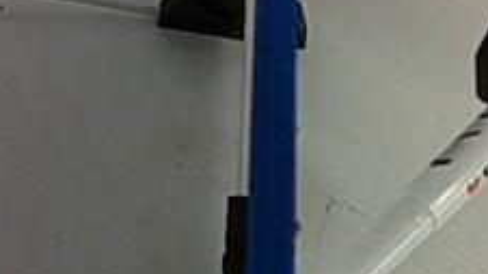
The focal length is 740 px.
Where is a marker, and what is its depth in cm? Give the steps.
Position in the image: (467, 165)
Edges: (403, 189), (441, 227)
Size in pixels = √((441 - 403)² + (227 - 189)²) = 54 px
True size ≈ 1.0 cm
Depth = focal length · true size / size in pixels = 740 · 1.0 / 54 = 13.7 cm
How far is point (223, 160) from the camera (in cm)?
33.7
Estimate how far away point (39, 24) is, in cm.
33.6
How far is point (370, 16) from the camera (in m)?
0.394
